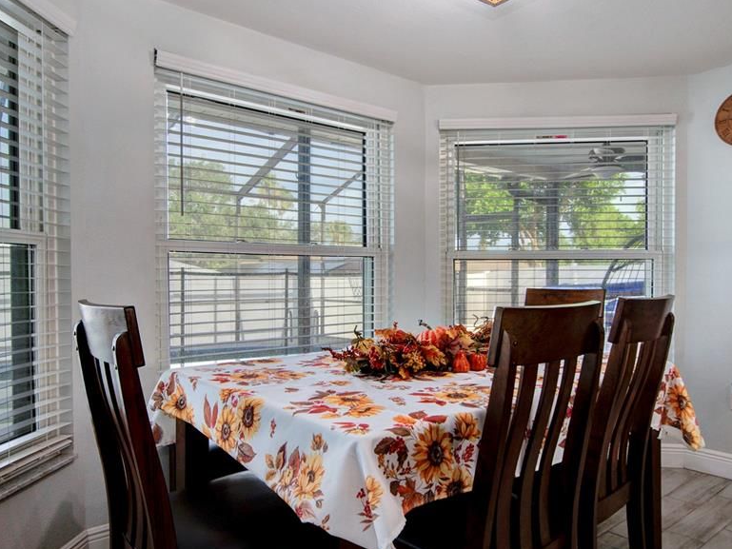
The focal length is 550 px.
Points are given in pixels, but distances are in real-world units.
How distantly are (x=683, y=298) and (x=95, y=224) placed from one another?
10.4 feet

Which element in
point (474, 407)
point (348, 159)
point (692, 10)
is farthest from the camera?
point (348, 159)

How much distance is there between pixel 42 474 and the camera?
5.86 feet

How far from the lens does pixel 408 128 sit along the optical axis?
10.9ft

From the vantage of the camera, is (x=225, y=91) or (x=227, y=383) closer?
(x=227, y=383)

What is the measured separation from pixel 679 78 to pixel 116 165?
3.14 metres

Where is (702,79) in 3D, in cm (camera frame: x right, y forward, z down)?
(192, 327, -112)

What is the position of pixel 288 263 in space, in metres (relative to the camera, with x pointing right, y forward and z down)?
(-0.40, 2.80, -0.06)

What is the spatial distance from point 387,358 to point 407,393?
25 cm

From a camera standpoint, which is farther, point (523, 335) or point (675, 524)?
point (675, 524)

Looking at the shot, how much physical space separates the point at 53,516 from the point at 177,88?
1732 millimetres

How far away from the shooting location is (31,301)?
1.87 m

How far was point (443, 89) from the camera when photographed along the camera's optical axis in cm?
341

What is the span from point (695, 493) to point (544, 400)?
2216 mm

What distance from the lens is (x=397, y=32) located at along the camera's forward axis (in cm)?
263

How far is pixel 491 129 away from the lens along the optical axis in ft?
11.2

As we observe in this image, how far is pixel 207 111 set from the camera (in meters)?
2.47

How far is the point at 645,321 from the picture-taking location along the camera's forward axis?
1.62 metres

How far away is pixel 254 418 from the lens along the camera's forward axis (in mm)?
1450

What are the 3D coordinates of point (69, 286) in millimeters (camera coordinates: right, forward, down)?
(-1090, 1962, 45)

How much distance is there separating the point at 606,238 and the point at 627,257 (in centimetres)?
16

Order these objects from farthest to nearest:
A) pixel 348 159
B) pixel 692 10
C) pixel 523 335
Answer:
1. pixel 348 159
2. pixel 692 10
3. pixel 523 335

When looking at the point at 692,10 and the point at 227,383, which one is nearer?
the point at 227,383
